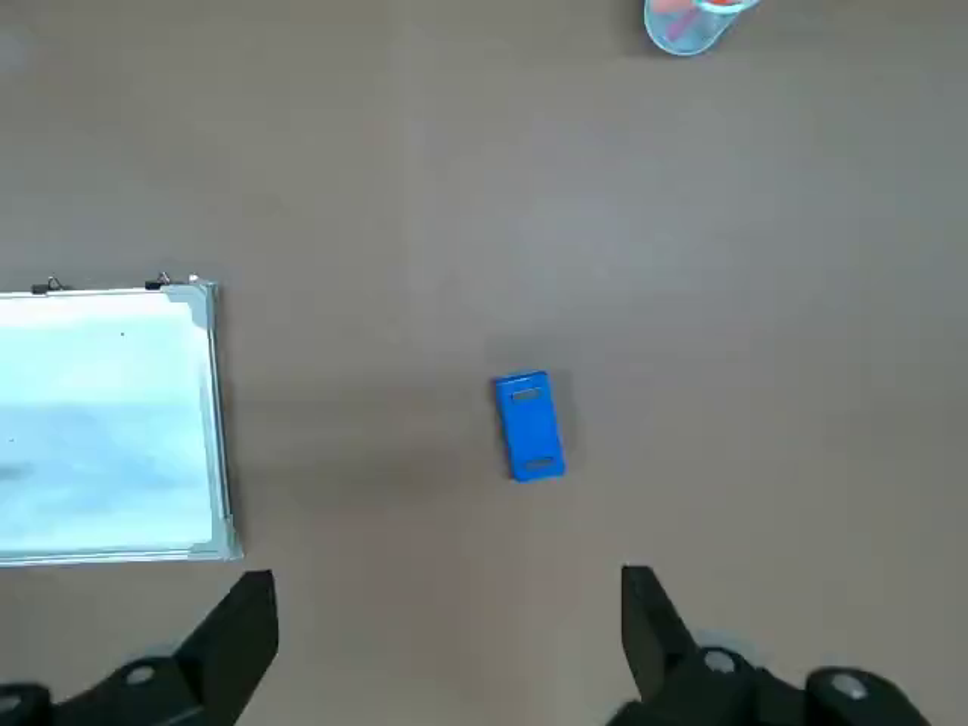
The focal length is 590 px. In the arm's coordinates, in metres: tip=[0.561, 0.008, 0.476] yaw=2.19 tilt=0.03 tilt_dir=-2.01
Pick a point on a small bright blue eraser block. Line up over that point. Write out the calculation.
Small bright blue eraser block: at (525, 404)
Where the gripper would land: (485, 377)
Gap right in the picture ≈ 0.041 m
Gap up in the picture ≈ -0.024 m
Picture right, in the arm's axes = (cos(yaw), sin(yaw)) = (cos(2.19), sin(2.19)) = (-0.580, 0.814)
Picture up, in the arm's axes = (-sin(yaw), cos(yaw)) = (-0.814, -0.580)
Move = gap right × picture right + gap up × picture up = 0.041 × (-0.580, 0.814) + (-0.024) × (-0.814, -0.580) = (-0.004, 0.047) m
Goal = tip + move = (0.561, 0.008) + (-0.004, 0.047) = (0.557, 0.055) m
Length of the move = √((-0.004)² + 0.047²) = 0.047 m
Lined up before the move (within 0.02 m)? 0.047 ≥ 0.02, so no
